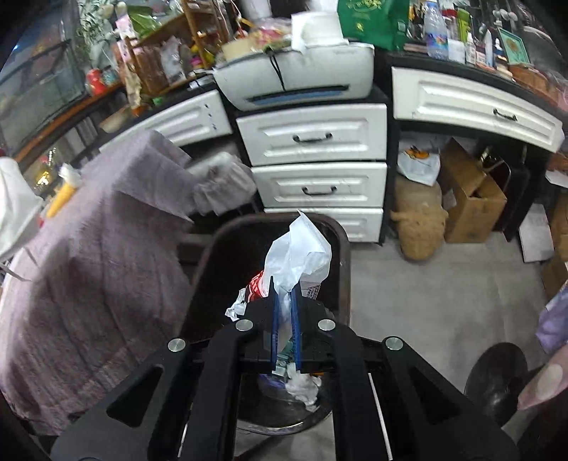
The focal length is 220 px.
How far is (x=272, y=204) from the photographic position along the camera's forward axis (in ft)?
2.64

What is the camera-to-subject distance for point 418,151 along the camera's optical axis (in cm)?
71.3

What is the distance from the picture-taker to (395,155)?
574mm

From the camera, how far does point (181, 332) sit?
238 millimetres

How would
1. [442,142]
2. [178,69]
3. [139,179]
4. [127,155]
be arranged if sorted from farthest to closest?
1. [442,142]
2. [178,69]
3. [127,155]
4. [139,179]

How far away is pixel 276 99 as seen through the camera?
0.50 meters

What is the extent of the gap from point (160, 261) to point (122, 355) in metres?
0.15

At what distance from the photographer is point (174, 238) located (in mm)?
325

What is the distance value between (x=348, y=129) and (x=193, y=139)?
1.647ft

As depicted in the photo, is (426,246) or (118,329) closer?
(118,329)

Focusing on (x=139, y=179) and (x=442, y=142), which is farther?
(x=442, y=142)

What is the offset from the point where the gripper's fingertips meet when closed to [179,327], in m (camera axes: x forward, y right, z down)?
(0.111, -0.138, 0.090)

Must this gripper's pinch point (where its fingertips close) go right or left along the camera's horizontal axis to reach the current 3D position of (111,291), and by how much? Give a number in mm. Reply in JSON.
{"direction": "left", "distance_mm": 200}

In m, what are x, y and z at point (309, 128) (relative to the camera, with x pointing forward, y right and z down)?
(0.570, 0.070, -0.286)

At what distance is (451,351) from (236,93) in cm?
107.6

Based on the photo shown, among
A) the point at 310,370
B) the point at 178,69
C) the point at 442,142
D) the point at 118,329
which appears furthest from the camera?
the point at 442,142

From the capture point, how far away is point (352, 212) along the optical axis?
0.74 metres

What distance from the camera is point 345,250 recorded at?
27.1 centimetres

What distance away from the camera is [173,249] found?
0.33 meters

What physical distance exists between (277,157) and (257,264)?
385mm

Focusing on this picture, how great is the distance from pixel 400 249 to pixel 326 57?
78.1 centimetres

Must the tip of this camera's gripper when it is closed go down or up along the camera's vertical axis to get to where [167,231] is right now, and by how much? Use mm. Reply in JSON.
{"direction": "up", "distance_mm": 34}

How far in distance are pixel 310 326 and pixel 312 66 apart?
0.53 metres

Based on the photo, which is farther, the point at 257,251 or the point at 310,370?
the point at 257,251

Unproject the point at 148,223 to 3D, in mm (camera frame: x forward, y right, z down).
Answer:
(264, -192, -8)

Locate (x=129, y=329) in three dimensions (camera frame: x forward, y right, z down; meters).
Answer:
(0.215, -0.209, 0.135)

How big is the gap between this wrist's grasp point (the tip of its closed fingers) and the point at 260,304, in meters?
0.04
